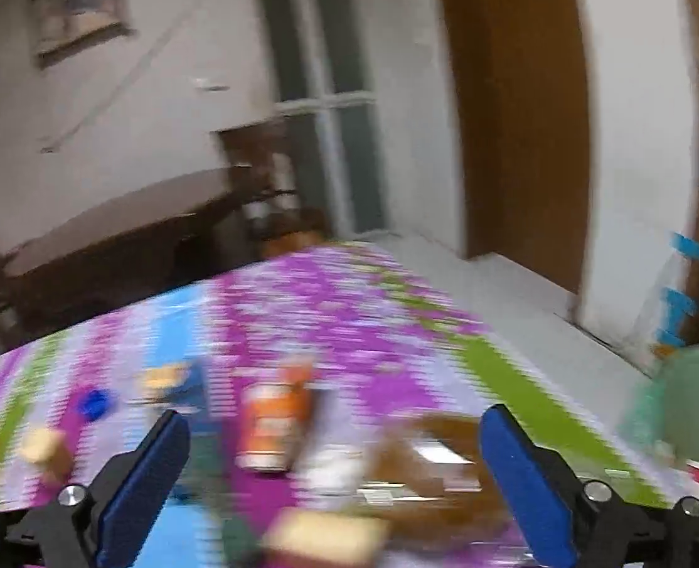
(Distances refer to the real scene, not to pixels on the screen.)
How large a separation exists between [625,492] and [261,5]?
2.536 metres

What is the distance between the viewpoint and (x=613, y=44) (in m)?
0.869

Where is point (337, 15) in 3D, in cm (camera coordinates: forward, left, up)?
(201.9, 5.7, 171.1)

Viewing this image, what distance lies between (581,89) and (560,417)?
139.4 cm

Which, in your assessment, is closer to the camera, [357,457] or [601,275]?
[357,457]

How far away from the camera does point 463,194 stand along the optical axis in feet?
6.690

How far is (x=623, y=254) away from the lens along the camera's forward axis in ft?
3.754

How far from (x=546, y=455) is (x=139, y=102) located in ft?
7.689

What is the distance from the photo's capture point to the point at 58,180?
1716 millimetres

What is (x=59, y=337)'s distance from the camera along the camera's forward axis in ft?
1.593

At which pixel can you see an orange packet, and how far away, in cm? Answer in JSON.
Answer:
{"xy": [270, 430], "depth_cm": 23.8}

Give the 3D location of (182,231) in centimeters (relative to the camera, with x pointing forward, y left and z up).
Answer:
(105.6, 48.7, 16.1)

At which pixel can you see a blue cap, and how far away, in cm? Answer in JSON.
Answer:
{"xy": [95, 403], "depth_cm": 31.5}

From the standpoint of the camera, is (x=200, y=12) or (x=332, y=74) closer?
(x=200, y=12)

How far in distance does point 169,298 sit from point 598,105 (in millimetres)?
1414

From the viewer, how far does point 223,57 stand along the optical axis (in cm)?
185.4

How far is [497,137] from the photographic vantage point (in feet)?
6.227

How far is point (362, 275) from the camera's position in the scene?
501 mm

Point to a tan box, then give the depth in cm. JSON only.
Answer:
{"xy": [327, 536], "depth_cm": 16.2}

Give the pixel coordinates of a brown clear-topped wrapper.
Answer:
(433, 474)
